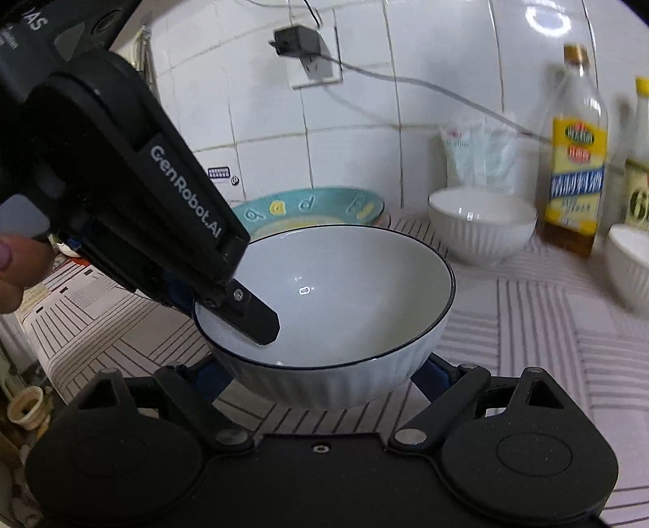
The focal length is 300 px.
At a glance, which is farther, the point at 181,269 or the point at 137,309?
the point at 137,309

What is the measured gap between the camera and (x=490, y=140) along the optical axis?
297mm

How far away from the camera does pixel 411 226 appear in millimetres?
353

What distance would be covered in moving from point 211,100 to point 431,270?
535mm

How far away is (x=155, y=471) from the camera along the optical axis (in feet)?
0.136

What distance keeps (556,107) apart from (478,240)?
242mm

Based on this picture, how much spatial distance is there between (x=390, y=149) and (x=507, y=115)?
175 mm

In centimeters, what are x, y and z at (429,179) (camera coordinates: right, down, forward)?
(15.1, -14.2, 39.4)

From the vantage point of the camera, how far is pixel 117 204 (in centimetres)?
7.0

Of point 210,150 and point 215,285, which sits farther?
point 210,150

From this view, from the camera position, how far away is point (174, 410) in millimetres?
67

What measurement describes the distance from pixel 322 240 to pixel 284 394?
0.349ft

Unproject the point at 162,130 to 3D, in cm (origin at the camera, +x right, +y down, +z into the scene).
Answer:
(-4.5, -4.2, 6.9)

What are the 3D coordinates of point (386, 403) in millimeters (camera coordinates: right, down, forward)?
(34, 66, 152)

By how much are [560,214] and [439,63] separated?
0.240 m

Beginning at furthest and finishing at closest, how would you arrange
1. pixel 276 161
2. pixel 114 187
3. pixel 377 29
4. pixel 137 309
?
pixel 276 161
pixel 377 29
pixel 137 309
pixel 114 187

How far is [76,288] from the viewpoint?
30.6 cm

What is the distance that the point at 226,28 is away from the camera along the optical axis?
373 mm

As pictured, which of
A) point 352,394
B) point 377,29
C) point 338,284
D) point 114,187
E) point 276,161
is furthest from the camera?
point 276,161

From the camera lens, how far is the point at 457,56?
28.1 cm

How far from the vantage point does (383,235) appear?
0.544ft

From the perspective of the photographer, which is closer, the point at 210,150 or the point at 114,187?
the point at 114,187

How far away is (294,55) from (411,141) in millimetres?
209
